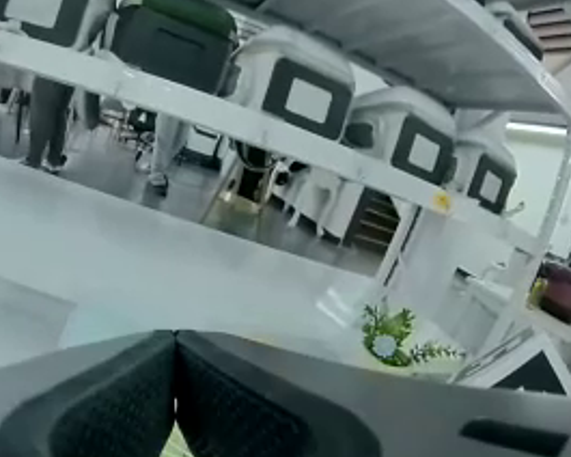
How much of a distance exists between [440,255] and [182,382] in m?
1.643

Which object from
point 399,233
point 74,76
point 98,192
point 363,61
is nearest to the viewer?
point 74,76

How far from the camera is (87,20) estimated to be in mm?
486

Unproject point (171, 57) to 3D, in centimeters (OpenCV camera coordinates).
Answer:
(-22.8, -36.9, 60.2)

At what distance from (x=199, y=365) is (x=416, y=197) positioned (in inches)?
27.11

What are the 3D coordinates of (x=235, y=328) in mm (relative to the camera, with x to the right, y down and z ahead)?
(-87, 193, 621)

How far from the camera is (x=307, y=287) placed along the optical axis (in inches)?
41.17

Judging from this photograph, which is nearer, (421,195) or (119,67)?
(119,67)

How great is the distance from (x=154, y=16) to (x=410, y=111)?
677 millimetres

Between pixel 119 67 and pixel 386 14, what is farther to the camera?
pixel 386 14

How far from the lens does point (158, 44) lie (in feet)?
1.891

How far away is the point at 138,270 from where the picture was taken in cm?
64.8

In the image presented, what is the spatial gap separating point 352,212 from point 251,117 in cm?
334.4

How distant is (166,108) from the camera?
0.457 m

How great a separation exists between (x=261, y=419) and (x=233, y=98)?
0.715m

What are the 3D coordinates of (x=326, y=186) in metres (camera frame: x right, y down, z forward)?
(0.470, -0.466, 3.790)

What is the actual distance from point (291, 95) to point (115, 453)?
75.2 centimetres

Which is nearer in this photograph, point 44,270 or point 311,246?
point 44,270

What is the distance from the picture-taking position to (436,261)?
5.098 ft

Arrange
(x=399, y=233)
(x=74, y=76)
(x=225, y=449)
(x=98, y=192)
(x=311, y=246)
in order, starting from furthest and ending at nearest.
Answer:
(x=311, y=246) → (x=399, y=233) → (x=98, y=192) → (x=74, y=76) → (x=225, y=449)

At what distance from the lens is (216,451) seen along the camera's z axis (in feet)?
0.307

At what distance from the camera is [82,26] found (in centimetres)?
48.5

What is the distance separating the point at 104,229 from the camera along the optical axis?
0.749 meters
